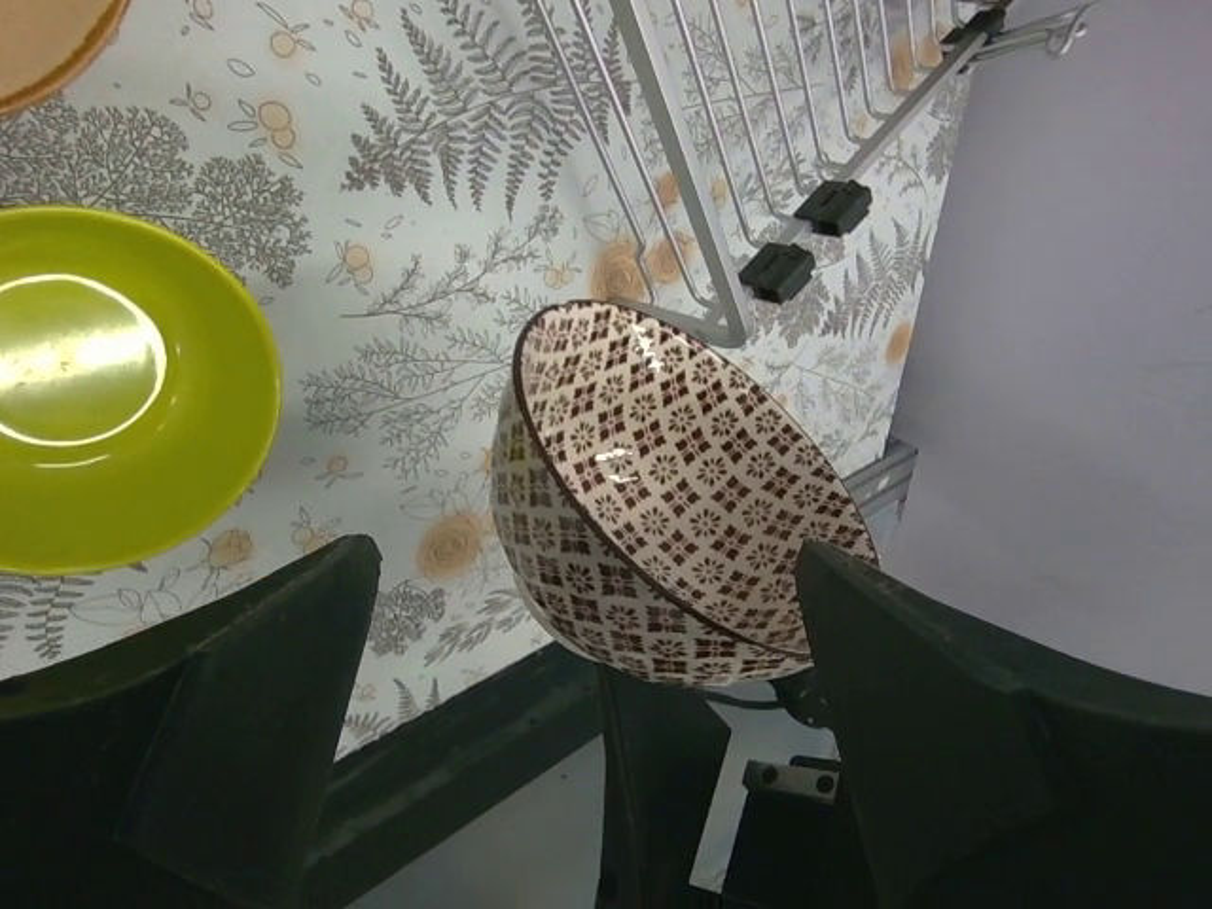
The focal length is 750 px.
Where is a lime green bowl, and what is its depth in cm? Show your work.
Location: (141, 374)
Endpoints: (141, 222), (141, 559)
Size in pixels = 559 − 222 = 337 px
Actual size ≈ 10.8 cm
Distance = focal length × actual size / size in pixels = 750 × 10.8 / 337 = 24.0 cm
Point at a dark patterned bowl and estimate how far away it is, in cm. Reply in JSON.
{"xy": [658, 491], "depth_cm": 23.1}
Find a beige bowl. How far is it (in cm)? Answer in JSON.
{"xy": [52, 38], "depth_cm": 17.6}
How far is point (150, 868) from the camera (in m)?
0.074
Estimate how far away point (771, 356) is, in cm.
53.8
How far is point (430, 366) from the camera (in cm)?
35.1
